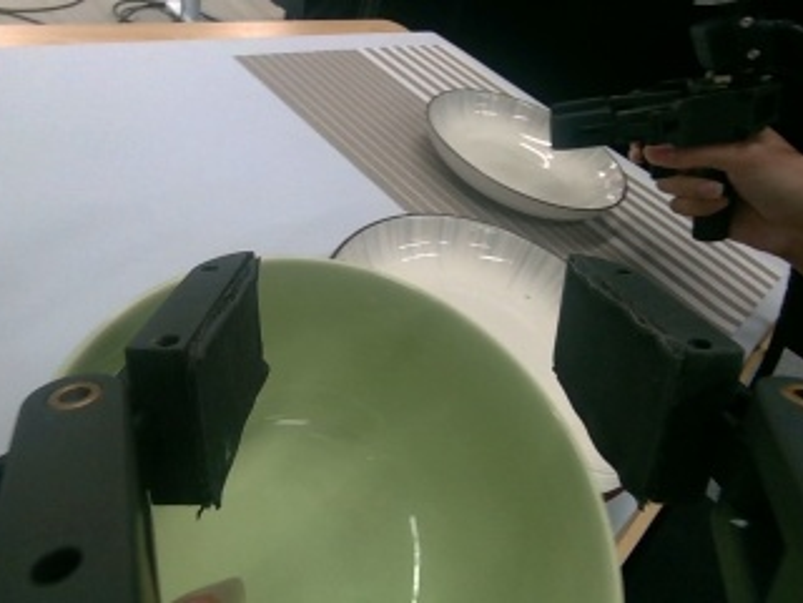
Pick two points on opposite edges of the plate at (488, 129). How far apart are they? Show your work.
Actual size ≈ 17.2 cm
Edge pixels: (435, 98), (602, 209)
Size in pixels = √((602 − 435)² + (209 − 98)²) = 201 px
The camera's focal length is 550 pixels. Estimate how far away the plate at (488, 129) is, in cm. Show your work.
Distance from the camera = focal length × actual size / size in pixels = 550 × 17.2 / 201 = 47.1 cm
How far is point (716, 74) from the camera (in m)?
0.35
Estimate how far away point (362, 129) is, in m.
0.46
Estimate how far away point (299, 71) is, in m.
0.51
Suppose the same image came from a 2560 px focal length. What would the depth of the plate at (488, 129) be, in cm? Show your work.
Distance from the camera = focal length × actual size / size in pixels = 2560 × 17.2 / 201 = 219.1 cm
